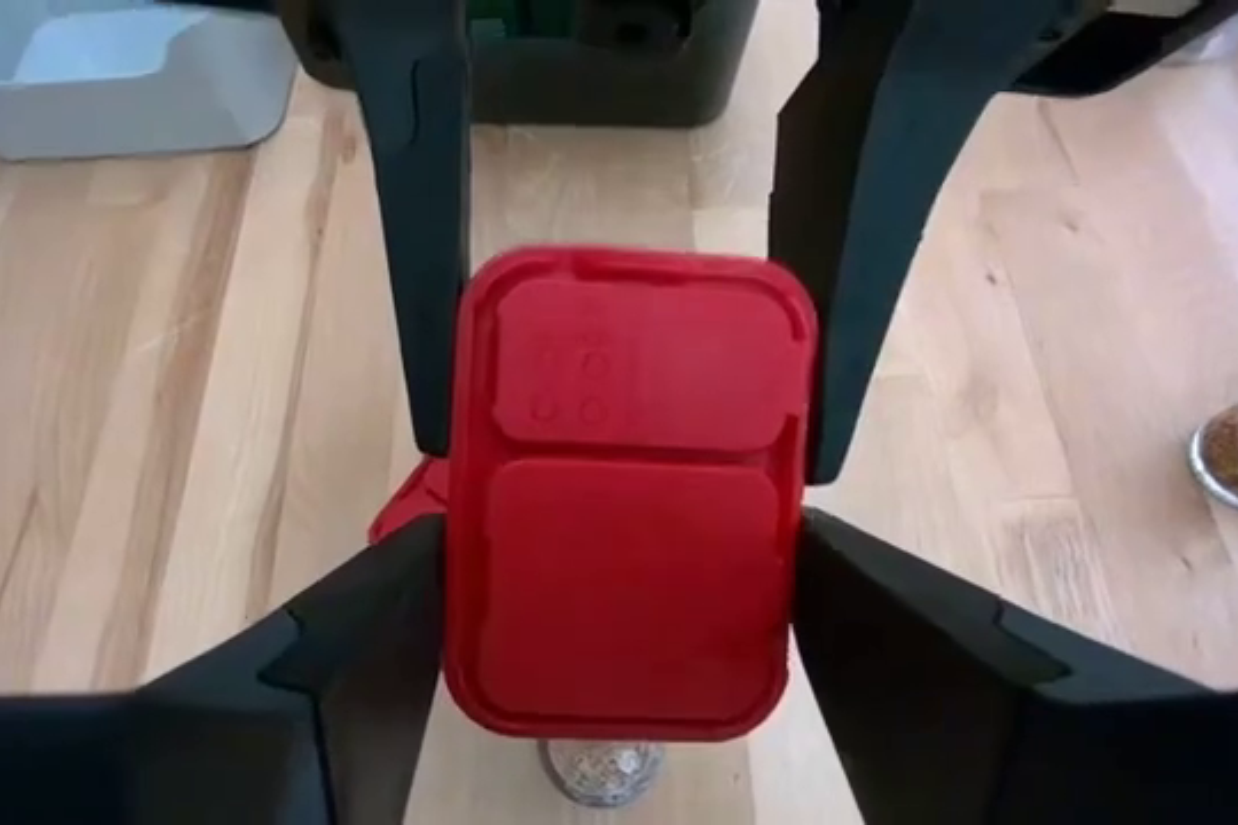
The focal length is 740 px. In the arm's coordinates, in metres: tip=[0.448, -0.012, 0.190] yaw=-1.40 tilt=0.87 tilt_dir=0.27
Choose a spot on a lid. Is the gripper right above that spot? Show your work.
Lid: at (638, 351)
Spot straight below the gripper: (613, 542)
Error right in the picture ≈ 0.005 m
Error up in the picture ≈ 0.015 m
Picture right, in the arm's axes = (cos(yaw), sin(yaw)) = (cos(-1.40), sin(-1.40)) = (0.170, -0.985)
Picture up, in the arm's axes = (-sin(yaw), cos(yaw)) = (0.985, 0.170)
Move = error right · picture right + error up · picture up = 0.005 · (0.170, -0.985) + 0.015 · (0.985, 0.170) = (0.016, -0.002) m
Target = tip + move = (0.448, -0.012) + (0.016, -0.002) = (0.464, -0.014) m
Length of the move = √(0.016² + (-0.002)²) = 0.016 m
Lined up (within 0.02 m)? 0.016 < 0.02, so yes
